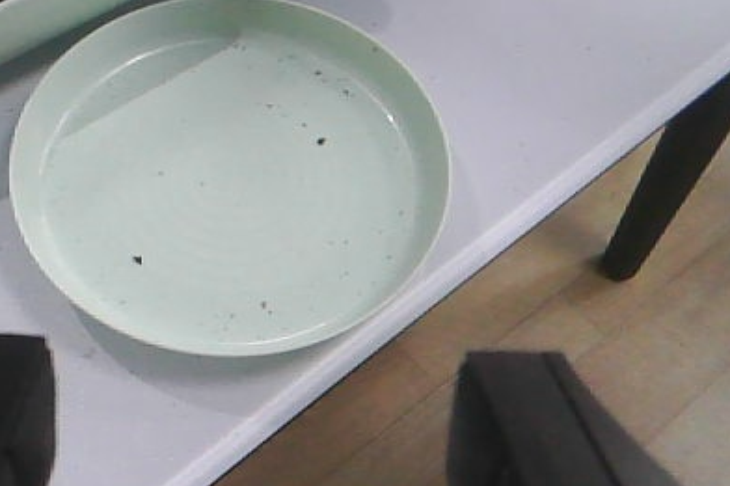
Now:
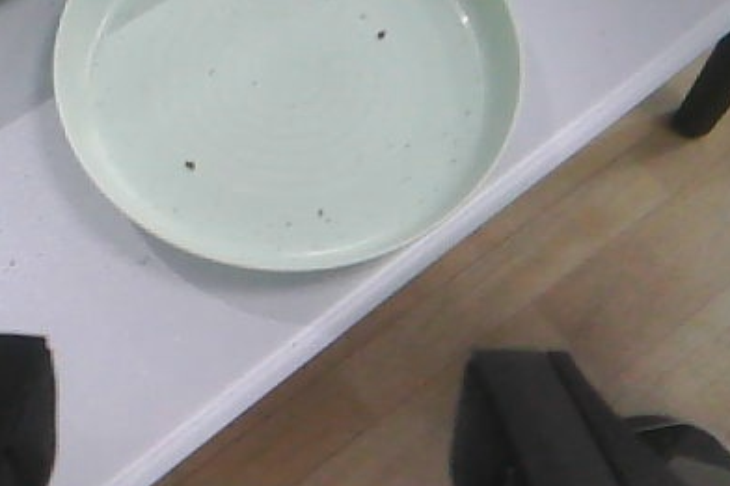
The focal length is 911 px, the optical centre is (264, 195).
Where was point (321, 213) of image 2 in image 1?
[263, 305]
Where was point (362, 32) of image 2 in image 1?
[302, 139]
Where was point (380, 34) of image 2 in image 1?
[320, 141]
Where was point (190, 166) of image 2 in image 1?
[138, 261]
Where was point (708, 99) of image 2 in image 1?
[631, 244]
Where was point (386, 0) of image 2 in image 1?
[325, 112]
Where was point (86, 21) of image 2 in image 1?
[42, 125]
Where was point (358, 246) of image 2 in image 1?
[301, 335]
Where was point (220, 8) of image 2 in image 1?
[170, 116]
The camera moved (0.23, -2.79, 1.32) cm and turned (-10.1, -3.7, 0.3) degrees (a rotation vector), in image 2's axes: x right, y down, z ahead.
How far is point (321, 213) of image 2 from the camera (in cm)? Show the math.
In image 1: (263, 305)
Lens distortion: small
Corrected for the turn = (263, 305) rotated by (10.1, 3.7, -0.3) degrees = (322, 144)
Parallax in y = 144 - 213 = -69 px
Pixels from centre = 144 - 195 = -51 px
Depth = (focal length · move down - pixels from centre · move ahead) / parallax = (911 · (-2.79) - (-51) · 1.32) / (-69) = (-2541.69 - (-67.32)) / (-69) = -2474.37 / (-69) = 35.9 cm
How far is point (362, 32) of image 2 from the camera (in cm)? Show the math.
In image 1: (302, 139)
Lens distortion: small
Corrected for the turn = (302, 139) rotated by (10.1, 3.7, -0.3) degrees = (362, -27)
Parallax in y = -27 - 32 = -59 px
Pixels from centre = -27 - 195 = -222 px
Depth = (focal length · move down - pixels from centre · move ahead) / parallax = (911 · (-2.79) - (-222) · 1.32) / (-59) = (-2541.69 - (-293.04)) / (-59) = -2248.65 / (-59) = 38.1 cm
